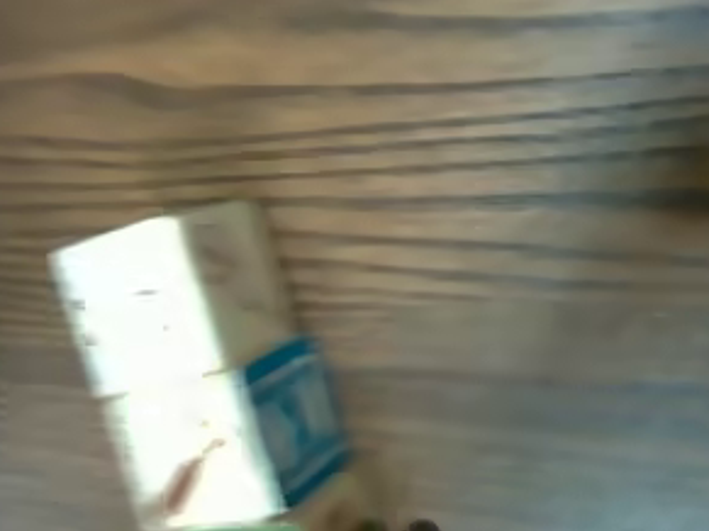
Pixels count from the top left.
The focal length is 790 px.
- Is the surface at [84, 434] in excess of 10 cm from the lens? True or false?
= True.
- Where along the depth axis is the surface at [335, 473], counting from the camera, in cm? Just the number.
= 16.6
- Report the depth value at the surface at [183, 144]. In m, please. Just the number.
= 0.177
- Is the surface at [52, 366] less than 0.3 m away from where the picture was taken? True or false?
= True.
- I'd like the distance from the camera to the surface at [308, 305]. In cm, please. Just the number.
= 17.0
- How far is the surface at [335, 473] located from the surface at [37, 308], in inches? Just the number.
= 3.7
